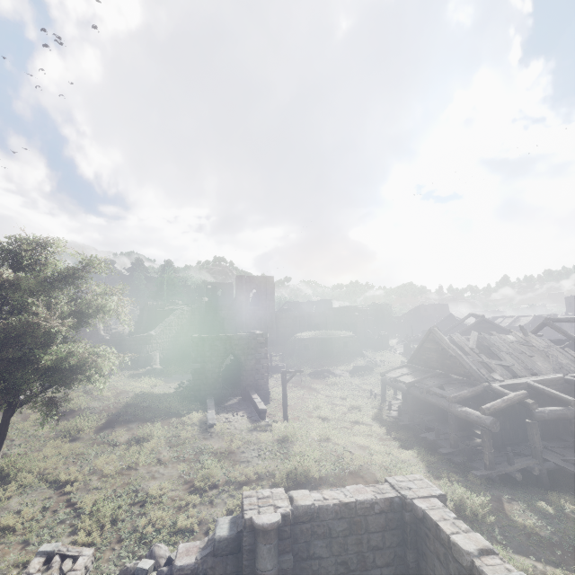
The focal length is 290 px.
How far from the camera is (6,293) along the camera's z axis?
1097cm

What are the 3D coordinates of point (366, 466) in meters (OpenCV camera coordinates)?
(3.65, 8.31, 13.34)

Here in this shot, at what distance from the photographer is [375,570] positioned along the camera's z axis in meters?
8.27

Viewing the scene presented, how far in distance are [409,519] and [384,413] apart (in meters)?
15.0

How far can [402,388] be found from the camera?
20734mm

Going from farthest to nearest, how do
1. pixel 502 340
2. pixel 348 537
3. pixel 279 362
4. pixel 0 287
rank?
1. pixel 279 362
2. pixel 502 340
3. pixel 0 287
4. pixel 348 537

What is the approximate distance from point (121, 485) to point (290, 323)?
1378 inches

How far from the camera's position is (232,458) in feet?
44.9

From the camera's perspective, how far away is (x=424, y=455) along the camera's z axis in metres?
14.9

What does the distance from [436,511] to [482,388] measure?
10927mm

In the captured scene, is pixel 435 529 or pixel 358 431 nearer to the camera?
pixel 435 529

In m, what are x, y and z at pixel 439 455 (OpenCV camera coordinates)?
(8.17, 9.04, 15.43)

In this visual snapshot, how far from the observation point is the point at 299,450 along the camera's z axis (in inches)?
559

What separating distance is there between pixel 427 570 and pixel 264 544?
4506mm

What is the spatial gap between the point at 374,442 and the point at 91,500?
14.0m

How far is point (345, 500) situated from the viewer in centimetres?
844

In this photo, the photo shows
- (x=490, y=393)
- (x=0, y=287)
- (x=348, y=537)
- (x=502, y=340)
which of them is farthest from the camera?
(x=502, y=340)

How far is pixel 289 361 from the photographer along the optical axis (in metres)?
35.2

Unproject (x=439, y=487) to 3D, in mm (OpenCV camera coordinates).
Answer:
(6427, 8436, 12133)

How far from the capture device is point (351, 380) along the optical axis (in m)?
30.3

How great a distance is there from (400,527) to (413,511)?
738mm

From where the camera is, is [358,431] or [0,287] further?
[358,431]

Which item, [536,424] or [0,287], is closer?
[0,287]
